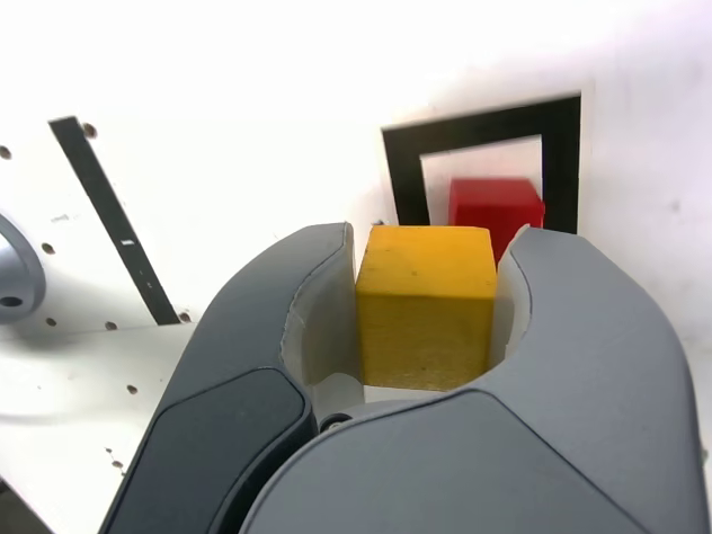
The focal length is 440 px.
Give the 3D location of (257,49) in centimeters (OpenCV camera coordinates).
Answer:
(-5.0, -11.0, 22.0)

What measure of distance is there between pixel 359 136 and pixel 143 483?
0.667 ft

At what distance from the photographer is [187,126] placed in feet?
0.803

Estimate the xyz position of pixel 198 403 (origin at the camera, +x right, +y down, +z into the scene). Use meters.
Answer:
(-0.026, 0.022, 0.071)

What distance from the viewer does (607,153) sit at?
8.77 inches

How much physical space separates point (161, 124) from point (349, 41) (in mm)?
115

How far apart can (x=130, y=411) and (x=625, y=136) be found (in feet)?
1.365

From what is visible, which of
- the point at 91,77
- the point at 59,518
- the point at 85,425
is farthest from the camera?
the point at 59,518

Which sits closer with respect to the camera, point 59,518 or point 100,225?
point 100,225

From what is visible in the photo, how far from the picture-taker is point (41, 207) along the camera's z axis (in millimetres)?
285

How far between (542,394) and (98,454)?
48.1cm

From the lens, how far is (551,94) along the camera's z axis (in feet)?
0.698

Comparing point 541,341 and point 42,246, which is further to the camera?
point 42,246

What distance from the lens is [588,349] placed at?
0.224 ft

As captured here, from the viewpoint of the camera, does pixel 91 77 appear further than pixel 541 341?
Yes

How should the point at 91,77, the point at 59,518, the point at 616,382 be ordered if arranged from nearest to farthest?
the point at 616,382
the point at 91,77
the point at 59,518

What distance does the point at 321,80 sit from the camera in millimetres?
223

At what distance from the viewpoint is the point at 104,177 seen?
0.267m

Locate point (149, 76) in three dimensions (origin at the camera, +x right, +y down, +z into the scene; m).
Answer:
(-0.111, -0.102, 0.233)

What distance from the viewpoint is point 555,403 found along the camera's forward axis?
6.0cm

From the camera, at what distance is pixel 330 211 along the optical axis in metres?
0.259

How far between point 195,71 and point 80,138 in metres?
0.087

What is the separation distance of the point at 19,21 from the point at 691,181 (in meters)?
0.358
